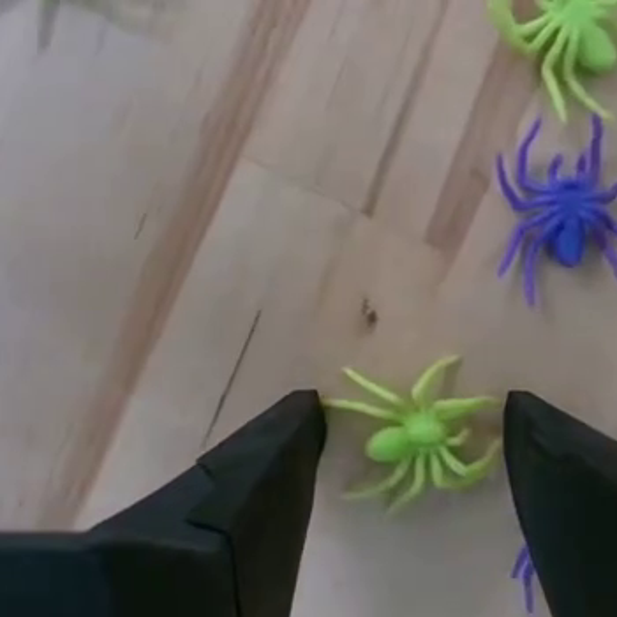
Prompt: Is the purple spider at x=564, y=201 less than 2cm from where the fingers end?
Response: No.

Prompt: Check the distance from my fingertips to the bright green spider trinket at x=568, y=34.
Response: 7.5cm.

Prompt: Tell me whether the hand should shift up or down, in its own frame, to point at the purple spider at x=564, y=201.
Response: Up.

